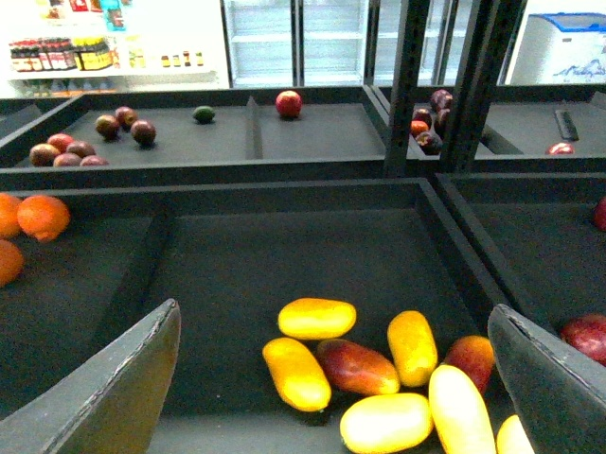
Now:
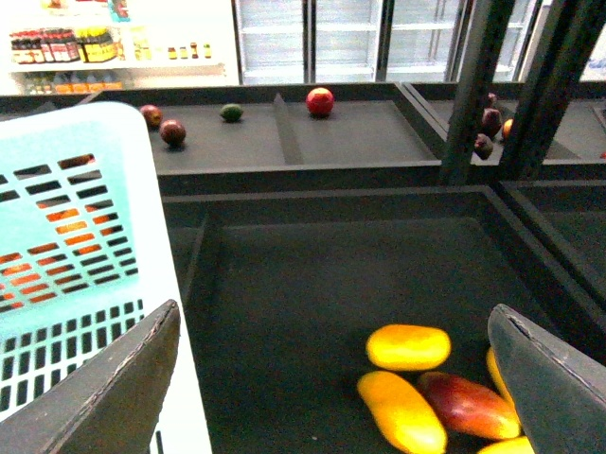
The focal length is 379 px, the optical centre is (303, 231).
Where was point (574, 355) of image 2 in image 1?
on the gripper
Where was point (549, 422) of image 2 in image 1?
on the gripper
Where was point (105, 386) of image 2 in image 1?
on the gripper
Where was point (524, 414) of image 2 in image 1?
on the gripper
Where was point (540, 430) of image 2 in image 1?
on the gripper
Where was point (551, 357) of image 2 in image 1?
on the gripper
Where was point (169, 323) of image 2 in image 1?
on the gripper
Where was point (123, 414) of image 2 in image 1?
on the gripper
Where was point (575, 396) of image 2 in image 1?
on the gripper
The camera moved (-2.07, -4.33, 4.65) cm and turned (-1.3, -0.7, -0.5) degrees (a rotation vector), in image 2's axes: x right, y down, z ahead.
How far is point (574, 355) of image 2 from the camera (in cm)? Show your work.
Same point in image 1: it moves with the camera, so can't triangulate
Depth by eye ≈ 7.7 cm
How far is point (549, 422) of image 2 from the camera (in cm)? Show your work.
Same point in image 1: it moves with the camera, so can't triangulate
Depth by eye ≈ 7.9 cm
